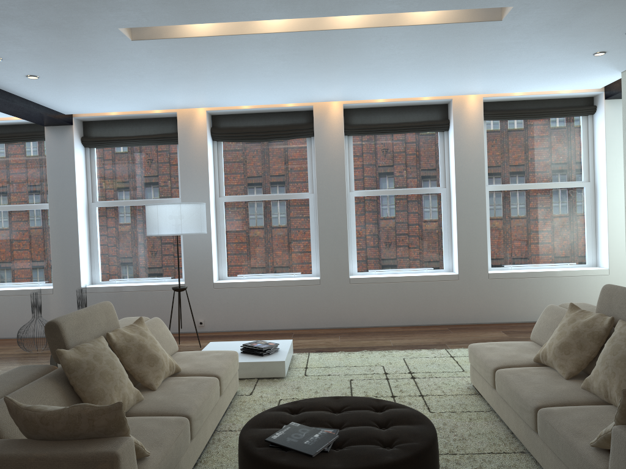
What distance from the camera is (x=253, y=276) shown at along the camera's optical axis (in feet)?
25.1

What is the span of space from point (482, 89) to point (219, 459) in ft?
17.5

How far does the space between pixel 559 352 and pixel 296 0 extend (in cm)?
297

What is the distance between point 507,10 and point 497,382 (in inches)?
110

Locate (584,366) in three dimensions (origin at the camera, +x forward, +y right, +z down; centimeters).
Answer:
(341, 170, 83)

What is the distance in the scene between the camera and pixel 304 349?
20.2 feet

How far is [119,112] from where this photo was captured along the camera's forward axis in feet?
24.1

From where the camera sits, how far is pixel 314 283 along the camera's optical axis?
729 cm

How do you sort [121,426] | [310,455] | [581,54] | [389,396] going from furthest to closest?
1. [581,54]
2. [389,396]
3. [310,455]
4. [121,426]

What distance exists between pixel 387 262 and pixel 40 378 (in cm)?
536

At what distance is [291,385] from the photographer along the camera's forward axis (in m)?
4.79

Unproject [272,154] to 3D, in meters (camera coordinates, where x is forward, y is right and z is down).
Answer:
(7.65, -0.57, -1.13)

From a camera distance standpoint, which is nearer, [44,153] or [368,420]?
[368,420]

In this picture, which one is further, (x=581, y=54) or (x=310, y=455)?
(x=581, y=54)

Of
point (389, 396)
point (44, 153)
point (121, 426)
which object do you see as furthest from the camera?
point (44, 153)

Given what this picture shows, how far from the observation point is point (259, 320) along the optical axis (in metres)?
7.34

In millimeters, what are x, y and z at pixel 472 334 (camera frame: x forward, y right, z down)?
(6581, 1941, 1221)

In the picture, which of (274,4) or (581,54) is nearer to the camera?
(274,4)

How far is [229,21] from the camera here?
13.5ft

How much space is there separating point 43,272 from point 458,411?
20.6 feet

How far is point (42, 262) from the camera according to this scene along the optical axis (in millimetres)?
7779

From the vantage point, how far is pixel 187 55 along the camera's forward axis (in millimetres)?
4902

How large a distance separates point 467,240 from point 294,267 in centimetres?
238
